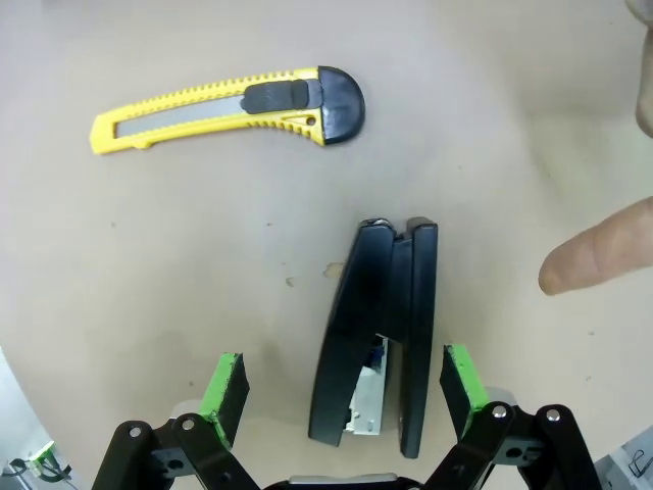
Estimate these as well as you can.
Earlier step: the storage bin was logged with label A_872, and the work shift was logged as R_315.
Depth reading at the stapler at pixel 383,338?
~16.5 cm.

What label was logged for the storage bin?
A_872

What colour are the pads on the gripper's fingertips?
The pads on the gripper's fingertips are green.

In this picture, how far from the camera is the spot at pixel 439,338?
~18.7 cm.

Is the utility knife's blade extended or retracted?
The utility knife's blade is retracted.

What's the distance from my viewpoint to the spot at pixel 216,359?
~19.7 cm.

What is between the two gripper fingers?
A stapler is between the two gripper fingers.

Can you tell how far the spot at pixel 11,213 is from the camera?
~19.0 cm.

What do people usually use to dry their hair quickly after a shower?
A hair dryer

